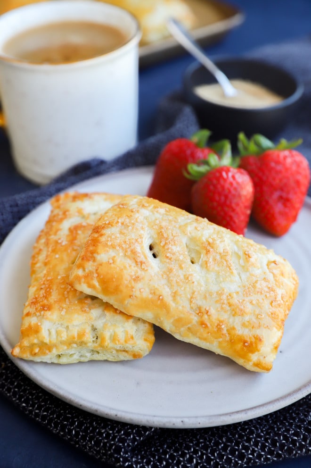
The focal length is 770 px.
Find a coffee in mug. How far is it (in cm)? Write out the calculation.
Position in the image: (65, 42)
Edge pixels: (3, 48), (125, 36)
Span in the image = sqrt((125 - 3)^2 + (48 - 36)^2) = 123 px
Physical span ≈ 8.1 cm
Depth = focal length * physical span / span in the image = 770 * 8.1 / 123 = 50.7 cm
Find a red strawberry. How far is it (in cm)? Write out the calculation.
Position in the image: (224, 195)
Edge pixels: (206, 166), (244, 232)
Span in the image = sqrt((244 - 206)^2 + (232 - 166)^2) = 76 px
Physical span ≈ 4.2 cm
Depth = focal length * physical span / span in the image = 770 * 4.2 / 76 = 42.6 cm
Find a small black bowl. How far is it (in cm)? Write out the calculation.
Position in the image: (244, 116)
Edge pixels: (185, 96), (298, 101)
Span in the image = sqrt((298 - 185)^2 + (101 - 96)^2) = 113 px
Physical span ≈ 7.8 cm
Depth = focal length * physical span / span in the image = 770 * 7.8 / 113 = 53.2 cm
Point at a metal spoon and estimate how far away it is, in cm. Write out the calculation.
Position in the image: (199, 54)
Edge pixels: (168, 19), (235, 95)
Span in the image = sqrt((235 - 168)^2 + (95 - 19)^2) = 101 px
Physical span ≈ 7.4 cm
Depth = focal length * physical span / span in the image = 770 * 7.4 / 101 = 56.4 cm
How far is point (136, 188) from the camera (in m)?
0.47
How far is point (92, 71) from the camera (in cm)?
47.0
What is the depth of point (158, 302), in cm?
36.7
